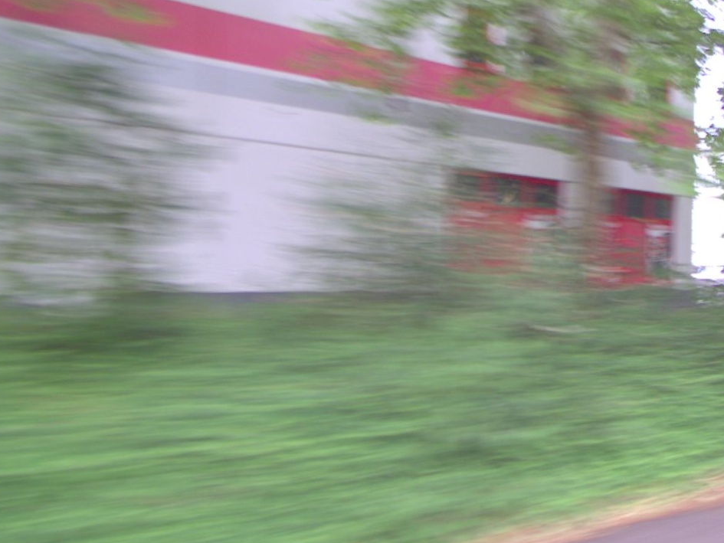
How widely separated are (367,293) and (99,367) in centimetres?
199

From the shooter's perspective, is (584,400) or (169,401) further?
(584,400)

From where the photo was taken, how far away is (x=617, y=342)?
20.1 ft

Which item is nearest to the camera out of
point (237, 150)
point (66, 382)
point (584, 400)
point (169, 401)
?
point (169, 401)

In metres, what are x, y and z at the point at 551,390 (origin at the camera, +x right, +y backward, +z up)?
(1.32, -5.14, -0.80)

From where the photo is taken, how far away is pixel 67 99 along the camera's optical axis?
6037 mm

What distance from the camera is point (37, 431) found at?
430 cm

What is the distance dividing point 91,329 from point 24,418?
1.71m

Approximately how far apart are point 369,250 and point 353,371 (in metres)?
1.11

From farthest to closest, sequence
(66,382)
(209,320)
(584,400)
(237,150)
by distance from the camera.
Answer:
(237,150) > (209,320) > (66,382) > (584,400)

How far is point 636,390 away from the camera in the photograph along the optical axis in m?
5.90

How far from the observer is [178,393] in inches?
185

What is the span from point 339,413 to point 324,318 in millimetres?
1135

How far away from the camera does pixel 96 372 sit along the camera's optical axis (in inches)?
226

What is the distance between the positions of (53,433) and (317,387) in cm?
138

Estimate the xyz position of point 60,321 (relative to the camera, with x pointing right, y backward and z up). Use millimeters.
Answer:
(-2230, -6134, -373)

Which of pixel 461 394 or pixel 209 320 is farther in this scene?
pixel 209 320

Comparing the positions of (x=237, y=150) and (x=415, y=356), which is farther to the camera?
(x=237, y=150)

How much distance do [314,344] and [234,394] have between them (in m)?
0.79

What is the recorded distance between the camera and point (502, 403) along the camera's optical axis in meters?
4.72

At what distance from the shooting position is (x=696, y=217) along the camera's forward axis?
20420 mm

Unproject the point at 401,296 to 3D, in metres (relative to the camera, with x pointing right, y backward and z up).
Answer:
(0.35, -6.59, -0.21)

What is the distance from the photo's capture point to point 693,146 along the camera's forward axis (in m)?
5.98
